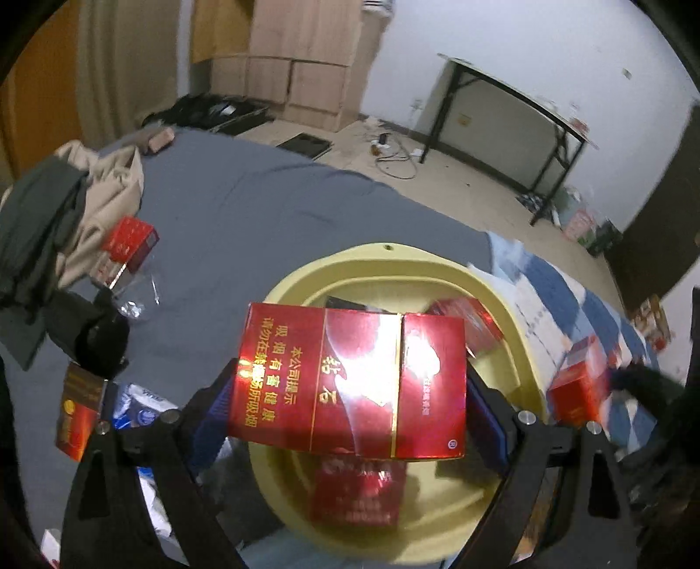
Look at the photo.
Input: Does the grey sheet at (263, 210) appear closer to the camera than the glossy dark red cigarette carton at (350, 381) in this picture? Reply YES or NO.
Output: NO
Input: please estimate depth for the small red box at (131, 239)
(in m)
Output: approximately 0.226 m
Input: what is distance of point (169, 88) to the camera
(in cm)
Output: approximately 120.1 cm
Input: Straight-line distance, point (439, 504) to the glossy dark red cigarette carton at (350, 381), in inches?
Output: approximately 6.6 in
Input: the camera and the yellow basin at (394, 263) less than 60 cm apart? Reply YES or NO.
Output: YES
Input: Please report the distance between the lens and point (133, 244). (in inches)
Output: approximately 8.8 in
